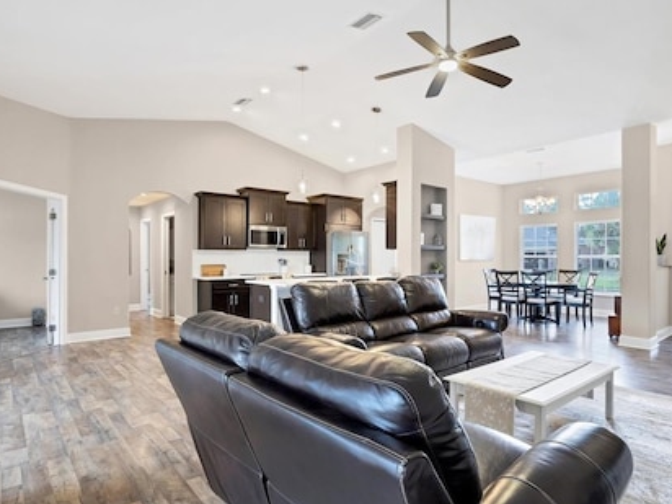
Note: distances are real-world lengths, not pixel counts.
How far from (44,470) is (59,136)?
5079 mm

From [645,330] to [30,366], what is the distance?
751 centimetres

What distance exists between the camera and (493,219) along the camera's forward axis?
10267 millimetres

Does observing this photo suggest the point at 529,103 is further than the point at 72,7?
Yes

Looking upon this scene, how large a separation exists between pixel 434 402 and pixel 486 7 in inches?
162

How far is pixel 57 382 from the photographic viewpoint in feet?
14.7

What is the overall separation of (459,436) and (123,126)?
24.3 feet

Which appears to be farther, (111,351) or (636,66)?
(111,351)

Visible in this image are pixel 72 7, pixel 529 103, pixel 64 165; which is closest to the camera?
pixel 72 7

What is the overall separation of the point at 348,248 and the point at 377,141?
7.91 feet

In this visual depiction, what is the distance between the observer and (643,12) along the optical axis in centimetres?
369

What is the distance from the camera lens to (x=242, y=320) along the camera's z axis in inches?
68.4

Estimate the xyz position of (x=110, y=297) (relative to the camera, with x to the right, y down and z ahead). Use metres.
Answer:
(-3.37, 0.70, 6.97)

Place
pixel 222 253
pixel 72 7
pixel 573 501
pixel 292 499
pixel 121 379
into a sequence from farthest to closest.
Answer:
pixel 222 253 → pixel 121 379 → pixel 72 7 → pixel 292 499 → pixel 573 501

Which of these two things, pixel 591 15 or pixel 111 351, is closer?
pixel 591 15

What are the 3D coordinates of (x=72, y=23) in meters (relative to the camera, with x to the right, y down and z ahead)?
(-2.21, -1.93, 4.02)

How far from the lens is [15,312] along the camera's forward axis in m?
7.98

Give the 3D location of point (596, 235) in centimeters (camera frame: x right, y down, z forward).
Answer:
(541, -33, 879)

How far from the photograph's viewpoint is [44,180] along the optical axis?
20.0 feet

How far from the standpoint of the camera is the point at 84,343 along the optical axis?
6.50 m

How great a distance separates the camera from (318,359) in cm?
122

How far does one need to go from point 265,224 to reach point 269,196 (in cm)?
52

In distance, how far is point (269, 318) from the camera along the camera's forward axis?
535 cm
